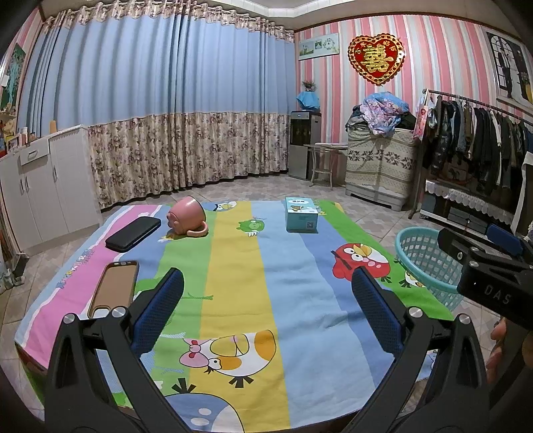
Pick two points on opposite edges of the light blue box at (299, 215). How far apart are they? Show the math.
True size ~ 7.9 cm
Endpoints: (284, 215), (318, 215)
Size in the image = 318 - 284 = 34 px
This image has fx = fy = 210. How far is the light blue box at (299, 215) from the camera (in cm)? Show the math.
Depth = focal length * true size / size in the image = 210 * 7.9 / 34 = 48.8 cm
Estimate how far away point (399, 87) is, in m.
1.787
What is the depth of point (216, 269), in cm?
33.8
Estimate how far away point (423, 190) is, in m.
1.760
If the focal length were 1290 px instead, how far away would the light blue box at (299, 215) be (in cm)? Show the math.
Depth = focal length * true size / size in the image = 1290 * 7.9 / 34 = 299.7 cm
